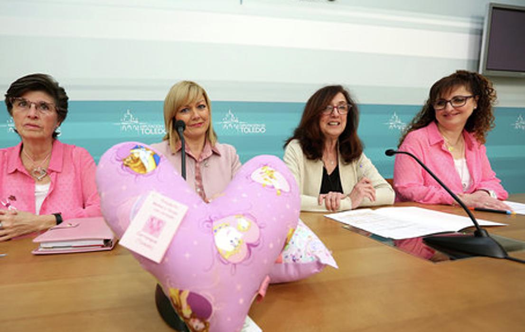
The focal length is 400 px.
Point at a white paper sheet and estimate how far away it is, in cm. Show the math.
Location: (405, 222)
Edges: (325, 216), (504, 223)
Size in the image = √((504 - 325)² + (223 - 216)²) = 179 px
True size ≈ 48.6 cm
Distance from the camera = focal length × true size / size in the image = 400 × 48.6 / 179 = 108.6 cm
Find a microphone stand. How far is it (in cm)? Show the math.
Location: (460, 241)
Edges: (391, 149), (522, 261)
Size in the image = √((522 - 391)² + (261 - 149)²) = 172 px
True size ≈ 36.8 cm
Distance from the camera = focal length × true size / size in the image = 400 × 36.8 / 172 = 85.6 cm
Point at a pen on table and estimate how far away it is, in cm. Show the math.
Location: (493, 210)
Edges: (469, 208), (515, 213)
Size in the image = √((515 - 469)² + (213 - 208)²) = 46 px
True size ≈ 14.1 cm
Distance from the camera = focal length × true size / size in the image = 400 × 14.1 / 46 = 122.6 cm
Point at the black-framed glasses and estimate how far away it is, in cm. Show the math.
Location: (28, 104)
Edges: (11, 102), (55, 109)
Size in the image = √((55 - 11)² + (109 - 102)²) = 45 px
True size ≈ 13.9 cm
Distance from the camera = focal length × true size / size in the image = 400 × 13.9 / 45 = 123.6 cm
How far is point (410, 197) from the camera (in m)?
1.473
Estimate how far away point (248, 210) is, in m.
0.568
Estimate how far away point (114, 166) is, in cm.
56.5
